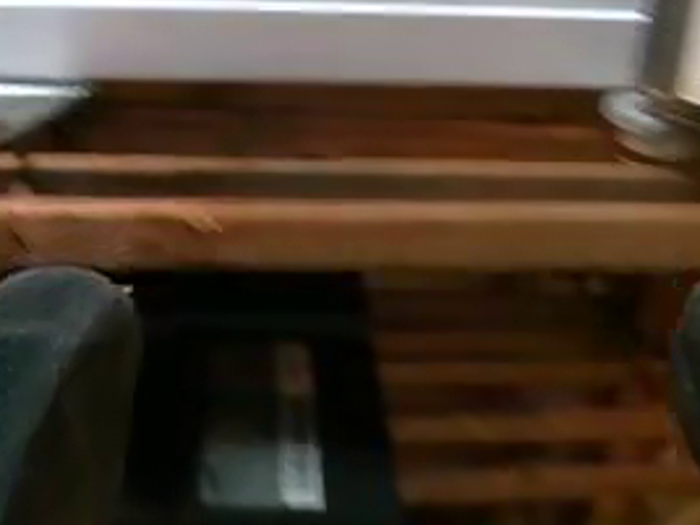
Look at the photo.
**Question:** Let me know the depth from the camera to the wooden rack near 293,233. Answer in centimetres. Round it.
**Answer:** ~25 centimetres.

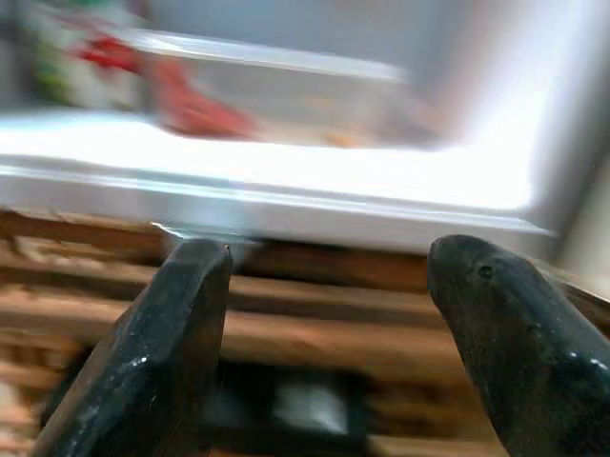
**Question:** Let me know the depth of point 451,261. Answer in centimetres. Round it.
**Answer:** ~9 centimetres.

